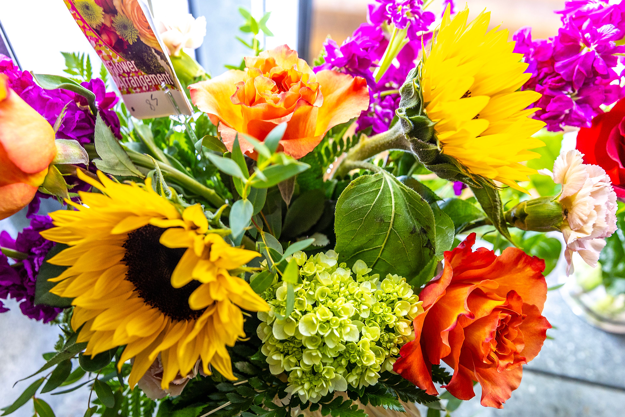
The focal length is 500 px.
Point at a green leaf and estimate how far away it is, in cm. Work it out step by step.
Position in the image: (384, 226)
Edges: (344, 190), (427, 264)
Apparent span = sqrt((427 - 344)**2 + (264 - 190)**2) = 111 px
True span ~ 6.7 cm
Distance from the camera = focal length * true span / apparent span = 500 * 6.7 / 111 = 30.2 cm
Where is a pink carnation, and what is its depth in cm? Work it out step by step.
Position in the image: (584, 206)
Edges: (576, 149), (593, 267)
Apparent span = sqrt((593 - 576)**2 + (267 - 149)**2) = 119 px
True span ~ 7.0 cm
Distance from the camera = focal length * true span / apparent span = 500 * 7.0 / 119 = 29.4 cm
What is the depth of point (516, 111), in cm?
30.5
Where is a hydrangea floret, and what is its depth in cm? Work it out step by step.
Position in the image: (336, 325)
Edges: (263, 352), (415, 295)
Apparent span = sqrt((415 - 263)**2 + (352 - 295)**2) = 162 px
True span ~ 8.9 cm
Distance from the camera = focal length * true span / apparent span = 500 * 8.9 / 162 = 27.5 cm
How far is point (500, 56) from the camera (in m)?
0.291
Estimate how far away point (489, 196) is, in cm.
32.7
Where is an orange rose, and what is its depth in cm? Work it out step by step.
Position in the image: (279, 101)
Edges: (192, 100), (368, 100)
Apparent span = 368 - 192 = 176 px
True span ~ 10.2 cm
Distance from the camera = focal length * true span / apparent span = 500 * 10.2 / 176 = 29.0 cm
